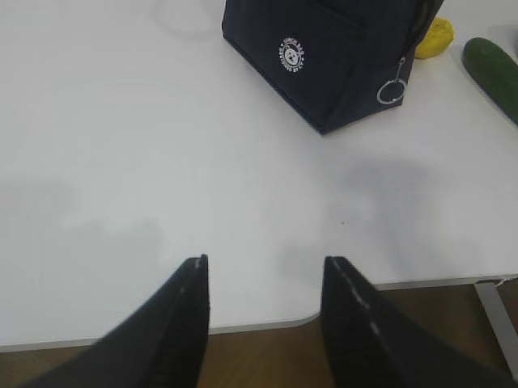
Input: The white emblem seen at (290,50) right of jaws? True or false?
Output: True.
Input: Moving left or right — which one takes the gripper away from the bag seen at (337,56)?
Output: left
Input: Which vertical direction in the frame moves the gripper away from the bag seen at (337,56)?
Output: down
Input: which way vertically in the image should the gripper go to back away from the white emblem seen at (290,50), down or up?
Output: down
